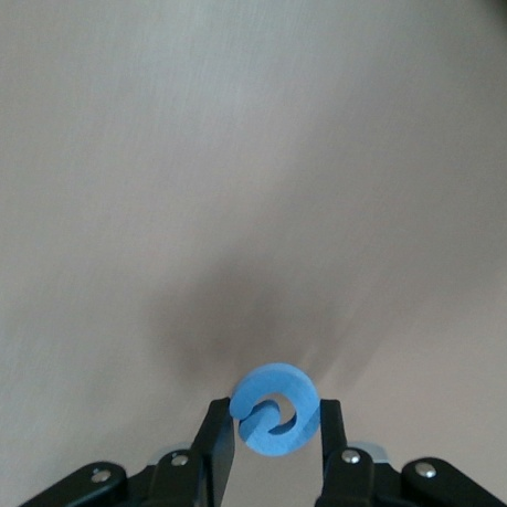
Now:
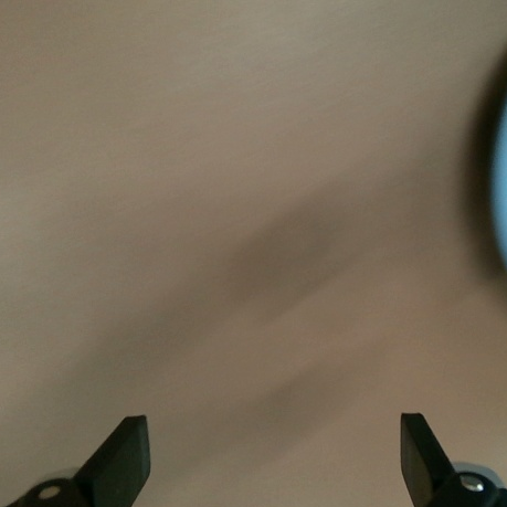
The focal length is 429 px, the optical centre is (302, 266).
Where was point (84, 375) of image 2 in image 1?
[87, 320]
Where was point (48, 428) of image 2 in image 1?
[64, 415]
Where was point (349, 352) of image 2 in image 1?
[410, 182]
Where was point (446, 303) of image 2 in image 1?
[499, 79]
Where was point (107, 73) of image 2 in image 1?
out of view
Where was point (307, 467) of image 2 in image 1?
[415, 360]
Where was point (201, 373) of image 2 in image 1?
[238, 269]
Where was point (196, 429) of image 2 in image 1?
[258, 352]
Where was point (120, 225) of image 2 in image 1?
[65, 91]
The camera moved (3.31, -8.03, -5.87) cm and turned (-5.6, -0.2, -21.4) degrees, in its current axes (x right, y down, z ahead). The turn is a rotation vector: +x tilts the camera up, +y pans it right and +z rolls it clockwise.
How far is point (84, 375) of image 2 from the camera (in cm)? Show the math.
Match in image 1: (87, 320)
Lens distortion: small
Corrected for the turn = (87, 320) rotated by (5.6, 0.2, 21.4) degrees = (91, 197)
Disparity in y = 197 - 375 = -178 px
Pixels from centre = 197 - 266 = -69 px
Depth = (focal length * move down - pixels from centre * move ahead) / disparity = (429 * (-8.03) - (-69) * (-5.87)) / (-178) = (-3444.87 - 405.03) / (-178) = -3849.9 / (-178) = 21.6 cm
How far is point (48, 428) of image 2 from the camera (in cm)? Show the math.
Match in image 1: (64, 415)
Lens distortion: small
Corrected for the turn = (64, 415) rotated by (5.6, 0.2, 21.4) degrees = (41, 276)
Disparity in y = 276 - 428 = -152 px
Pixels from centre = 276 - 266 = 10 px
Depth = (focal length * move down - pixels from centre * move ahead) / disparity = (429 * (-8.03) - 10 * (-5.87)) / (-152) = (-3444.87 - (-58.7)) / (-152) = -3386.17 / (-152) = 22.3 cm
